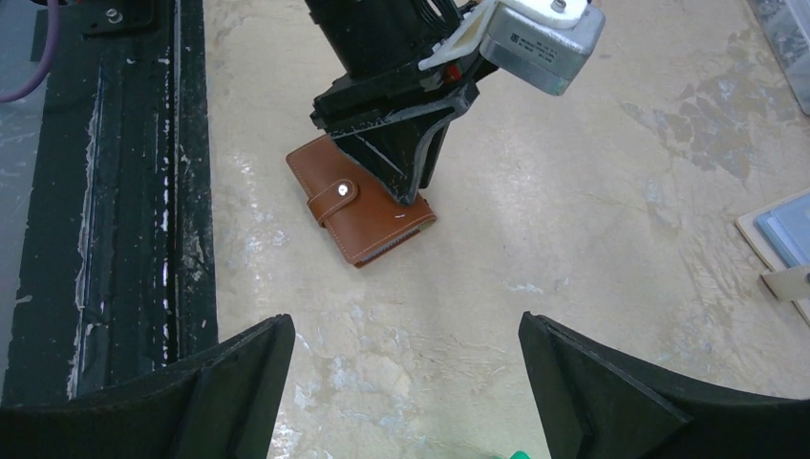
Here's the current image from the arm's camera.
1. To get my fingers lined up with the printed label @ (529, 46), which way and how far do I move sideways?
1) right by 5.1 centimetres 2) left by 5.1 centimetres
1
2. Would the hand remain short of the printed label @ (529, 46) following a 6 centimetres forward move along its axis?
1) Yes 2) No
1
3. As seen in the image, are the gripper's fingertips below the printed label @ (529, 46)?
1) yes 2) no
1
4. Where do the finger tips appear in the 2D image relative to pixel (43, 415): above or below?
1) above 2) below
1
